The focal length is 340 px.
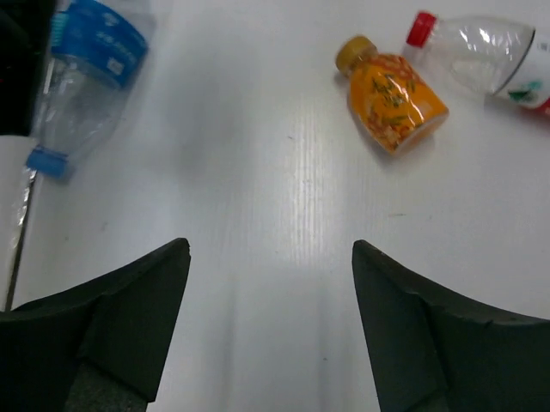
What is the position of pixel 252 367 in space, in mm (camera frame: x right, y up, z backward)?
(-28, -152, -310)

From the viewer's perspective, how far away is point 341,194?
1.109ft

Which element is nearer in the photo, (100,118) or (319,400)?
(319,400)

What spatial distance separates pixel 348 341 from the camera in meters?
0.311

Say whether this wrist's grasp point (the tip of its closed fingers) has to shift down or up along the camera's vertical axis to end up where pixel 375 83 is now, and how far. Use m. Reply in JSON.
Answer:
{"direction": "up", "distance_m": 0.127}

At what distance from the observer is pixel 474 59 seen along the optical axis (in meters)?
0.322

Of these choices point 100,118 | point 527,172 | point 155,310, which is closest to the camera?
point 155,310

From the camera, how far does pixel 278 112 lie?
1.177 ft

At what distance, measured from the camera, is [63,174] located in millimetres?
356

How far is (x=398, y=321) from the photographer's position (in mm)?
87

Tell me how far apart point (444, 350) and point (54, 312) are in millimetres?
77

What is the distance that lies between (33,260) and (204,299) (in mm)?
182

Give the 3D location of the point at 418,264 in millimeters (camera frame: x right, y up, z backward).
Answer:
(130, -59, -321)

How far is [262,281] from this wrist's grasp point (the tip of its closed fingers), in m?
0.185

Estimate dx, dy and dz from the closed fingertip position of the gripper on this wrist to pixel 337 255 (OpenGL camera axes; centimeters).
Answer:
(5.9, -3.1, -17.8)

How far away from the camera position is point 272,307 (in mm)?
320

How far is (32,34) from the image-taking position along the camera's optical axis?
1.224 ft

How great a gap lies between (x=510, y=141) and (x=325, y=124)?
0.620 ft

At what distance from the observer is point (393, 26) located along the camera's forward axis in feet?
1.222

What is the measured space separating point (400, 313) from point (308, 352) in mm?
251

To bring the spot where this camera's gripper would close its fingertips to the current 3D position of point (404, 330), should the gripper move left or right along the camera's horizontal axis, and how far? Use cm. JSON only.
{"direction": "right", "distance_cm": 3.6}

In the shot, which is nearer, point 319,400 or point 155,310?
point 155,310

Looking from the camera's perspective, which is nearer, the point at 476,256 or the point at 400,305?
the point at 400,305

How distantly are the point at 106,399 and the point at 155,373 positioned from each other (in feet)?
0.093

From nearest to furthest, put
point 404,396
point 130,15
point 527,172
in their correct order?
point 404,396 < point 527,172 < point 130,15

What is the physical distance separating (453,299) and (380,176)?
26.8cm

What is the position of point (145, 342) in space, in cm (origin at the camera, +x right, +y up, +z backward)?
(-4.1, -4.2, -10.0)
